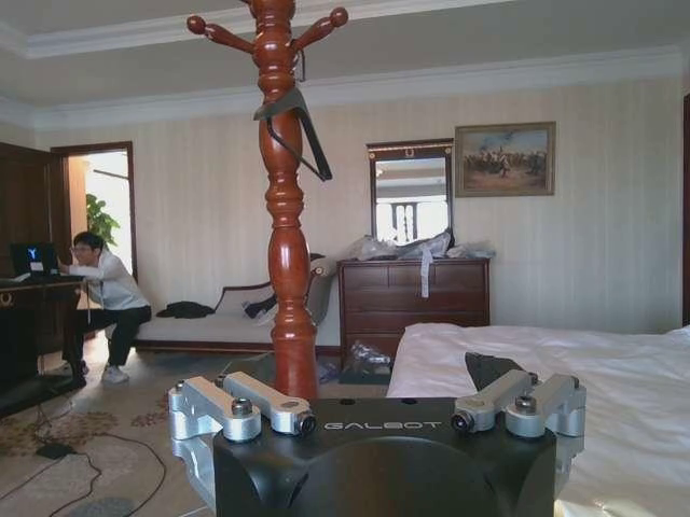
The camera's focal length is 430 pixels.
Question: Between the point at <469, 37> and the point at <556, 353>, which is nearer the lens?
Answer: Looking at the point at <556, 353> and the point at <469, 37>, what sits nearer the lens is the point at <556, 353>.

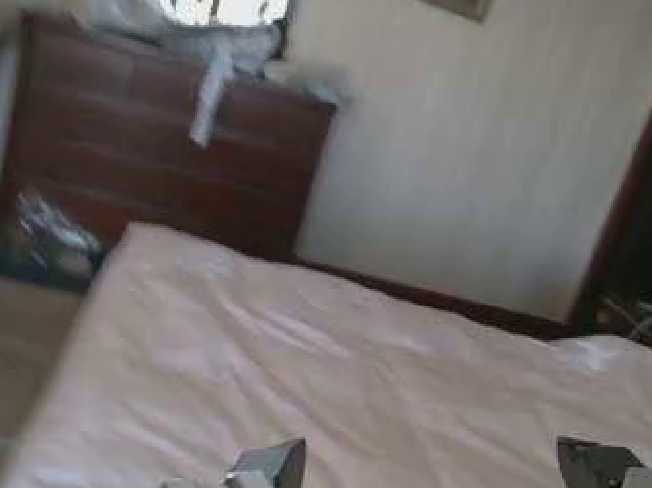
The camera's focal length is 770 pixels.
Question: Between the point at <500, 449> and the point at <141, 213>, which is nearer the lens?
Answer: Looking at the point at <141, 213> and the point at <500, 449>, what sits nearer the lens is the point at <500, 449>.

